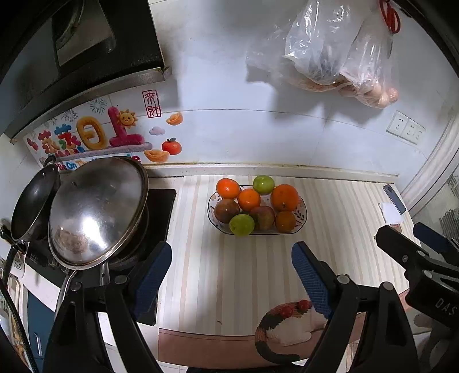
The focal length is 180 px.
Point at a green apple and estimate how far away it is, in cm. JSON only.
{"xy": [263, 184], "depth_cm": 47.0}
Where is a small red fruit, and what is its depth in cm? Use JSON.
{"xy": [171, 145], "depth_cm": 49.2}
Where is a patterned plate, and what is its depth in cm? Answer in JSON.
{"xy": [300, 213], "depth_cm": 47.7}
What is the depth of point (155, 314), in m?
0.315
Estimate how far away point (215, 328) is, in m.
0.308
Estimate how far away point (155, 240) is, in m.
0.431
